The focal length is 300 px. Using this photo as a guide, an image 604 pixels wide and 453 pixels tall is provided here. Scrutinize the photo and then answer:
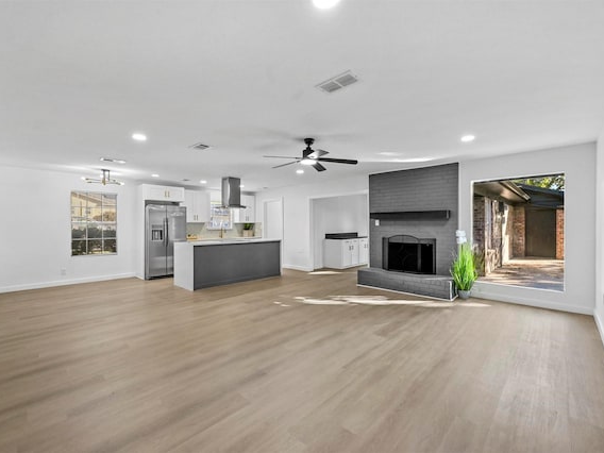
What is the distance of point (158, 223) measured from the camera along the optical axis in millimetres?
7379

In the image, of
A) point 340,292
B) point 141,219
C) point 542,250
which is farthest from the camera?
point 542,250

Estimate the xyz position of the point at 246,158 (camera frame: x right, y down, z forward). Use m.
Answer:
(-0.99, -1.18, 5.17)

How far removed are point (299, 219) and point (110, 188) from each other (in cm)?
495

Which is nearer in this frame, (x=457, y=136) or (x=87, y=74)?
(x=87, y=74)

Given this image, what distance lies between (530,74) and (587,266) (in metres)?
3.51

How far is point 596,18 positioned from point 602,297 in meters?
3.44

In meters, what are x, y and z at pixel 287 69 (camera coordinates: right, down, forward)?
(-0.11, -1.18, 2.23)

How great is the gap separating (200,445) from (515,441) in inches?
74.7

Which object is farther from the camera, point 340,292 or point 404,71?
point 340,292

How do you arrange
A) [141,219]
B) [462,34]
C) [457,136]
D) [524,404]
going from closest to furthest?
[462,34], [524,404], [457,136], [141,219]

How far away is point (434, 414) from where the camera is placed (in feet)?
6.80

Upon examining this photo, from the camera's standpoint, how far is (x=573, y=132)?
12.5ft

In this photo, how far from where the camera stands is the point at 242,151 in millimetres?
4655

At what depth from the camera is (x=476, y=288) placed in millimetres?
5323

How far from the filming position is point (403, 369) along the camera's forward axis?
106 inches

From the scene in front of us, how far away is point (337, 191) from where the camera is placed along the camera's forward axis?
7707mm

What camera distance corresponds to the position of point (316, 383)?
2456 mm

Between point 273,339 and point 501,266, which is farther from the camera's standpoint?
point 501,266

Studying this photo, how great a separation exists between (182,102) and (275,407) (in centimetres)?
274

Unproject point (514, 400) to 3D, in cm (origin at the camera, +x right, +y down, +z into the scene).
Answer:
(158, 130, 225)

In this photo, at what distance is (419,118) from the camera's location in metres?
3.32

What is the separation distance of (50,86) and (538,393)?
4.66 meters
